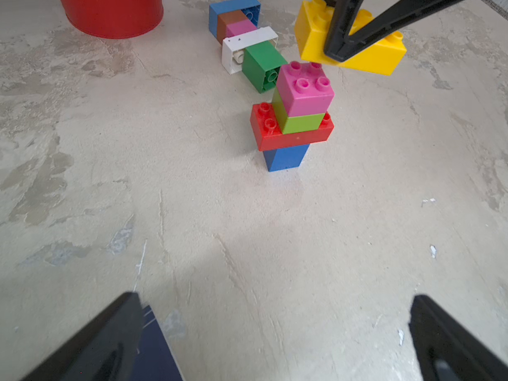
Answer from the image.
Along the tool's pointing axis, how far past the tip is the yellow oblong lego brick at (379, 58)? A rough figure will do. 11 cm
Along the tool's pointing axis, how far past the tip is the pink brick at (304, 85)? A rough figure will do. 12 cm
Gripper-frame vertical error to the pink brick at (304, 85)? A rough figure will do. 4 cm up
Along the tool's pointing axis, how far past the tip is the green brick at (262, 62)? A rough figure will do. 23 cm
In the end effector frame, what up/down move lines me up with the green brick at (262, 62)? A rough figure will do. 3 cm up
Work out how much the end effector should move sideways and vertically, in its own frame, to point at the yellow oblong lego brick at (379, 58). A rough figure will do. 6 cm to the right / 6 cm up
